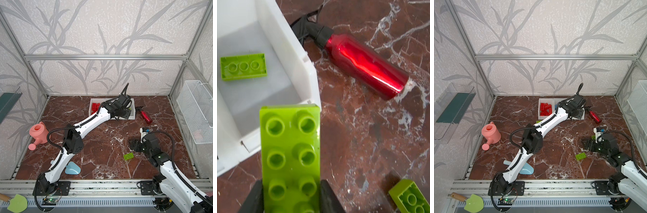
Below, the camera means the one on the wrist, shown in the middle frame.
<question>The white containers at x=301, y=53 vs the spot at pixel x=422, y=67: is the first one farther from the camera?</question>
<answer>no</answer>
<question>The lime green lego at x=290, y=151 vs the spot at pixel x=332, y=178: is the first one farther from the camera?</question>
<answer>no</answer>
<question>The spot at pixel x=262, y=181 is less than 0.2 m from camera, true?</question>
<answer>yes</answer>
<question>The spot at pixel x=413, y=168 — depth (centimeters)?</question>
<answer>approximately 28.4 cm</answer>
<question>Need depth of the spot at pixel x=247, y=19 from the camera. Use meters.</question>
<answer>approximately 0.225 m</answer>
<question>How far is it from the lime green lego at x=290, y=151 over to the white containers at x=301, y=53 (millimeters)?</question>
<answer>approximately 120 mm</answer>
